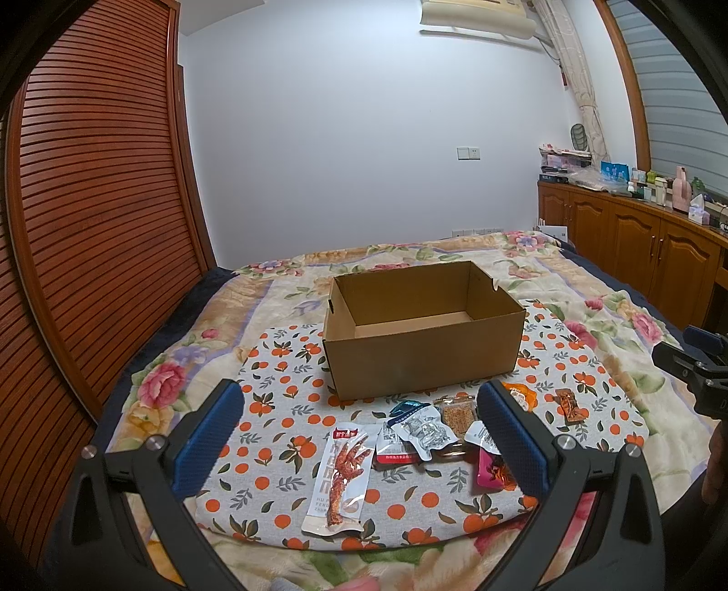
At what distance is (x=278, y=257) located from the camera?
79.27 inches

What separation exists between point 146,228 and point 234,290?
0.371 m

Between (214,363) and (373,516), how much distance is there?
17.35 inches

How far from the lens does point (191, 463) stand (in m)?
0.064

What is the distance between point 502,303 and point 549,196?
183.6 cm

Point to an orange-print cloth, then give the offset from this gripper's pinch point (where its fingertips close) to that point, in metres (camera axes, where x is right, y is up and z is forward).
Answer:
(282, 400), offset (-0.136, -0.137, 0.320)

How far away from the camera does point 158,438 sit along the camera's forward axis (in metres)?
0.064

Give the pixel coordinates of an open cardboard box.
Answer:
(423, 328)

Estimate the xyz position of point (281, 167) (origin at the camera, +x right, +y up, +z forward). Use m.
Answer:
(-0.556, 0.934, 1.723)

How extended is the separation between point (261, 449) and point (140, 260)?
656 millimetres

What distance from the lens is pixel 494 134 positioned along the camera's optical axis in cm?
160.7

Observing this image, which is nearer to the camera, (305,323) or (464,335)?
(464,335)

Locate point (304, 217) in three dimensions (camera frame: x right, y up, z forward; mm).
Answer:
(-408, 595, 1894)

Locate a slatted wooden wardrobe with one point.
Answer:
(91, 218)

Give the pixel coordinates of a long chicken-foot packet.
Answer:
(341, 478)

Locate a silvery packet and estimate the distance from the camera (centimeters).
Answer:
(423, 430), 32.8 centimeters

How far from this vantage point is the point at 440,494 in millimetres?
267

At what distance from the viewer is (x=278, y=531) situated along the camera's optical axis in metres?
0.236

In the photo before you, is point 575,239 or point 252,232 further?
point 252,232

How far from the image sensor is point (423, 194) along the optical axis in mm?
1832

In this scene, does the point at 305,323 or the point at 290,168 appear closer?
the point at 305,323

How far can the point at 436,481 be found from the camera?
0.285 meters
